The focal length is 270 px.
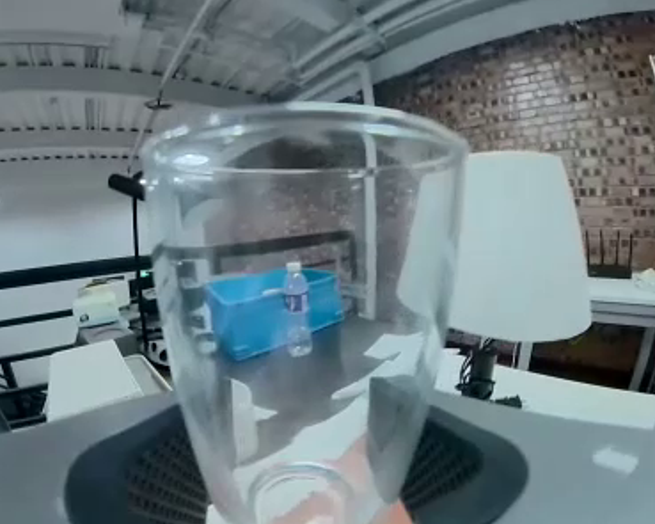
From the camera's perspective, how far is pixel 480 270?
0.232m

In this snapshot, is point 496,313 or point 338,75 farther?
point 338,75

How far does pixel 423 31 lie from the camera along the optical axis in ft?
6.019

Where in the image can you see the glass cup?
(307,386)

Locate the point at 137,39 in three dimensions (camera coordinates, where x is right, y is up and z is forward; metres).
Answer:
(-1.778, 2.163, 1.736)

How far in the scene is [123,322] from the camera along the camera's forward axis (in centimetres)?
67.0

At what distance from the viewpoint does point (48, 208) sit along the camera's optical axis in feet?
10.630

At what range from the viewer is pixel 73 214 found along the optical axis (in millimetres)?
3577

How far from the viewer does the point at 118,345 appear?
0.553 meters

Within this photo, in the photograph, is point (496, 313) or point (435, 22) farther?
point (435, 22)

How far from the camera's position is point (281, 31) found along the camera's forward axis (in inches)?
81.17

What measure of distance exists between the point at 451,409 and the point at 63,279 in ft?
4.965

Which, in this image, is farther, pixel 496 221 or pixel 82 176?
pixel 82 176

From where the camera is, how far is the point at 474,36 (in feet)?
5.202

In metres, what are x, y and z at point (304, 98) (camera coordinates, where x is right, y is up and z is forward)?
(-0.236, 1.894, 2.801)

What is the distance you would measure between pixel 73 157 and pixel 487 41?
242.37 inches

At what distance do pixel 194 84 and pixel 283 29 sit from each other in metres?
1.424

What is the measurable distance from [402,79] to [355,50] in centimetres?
48.0
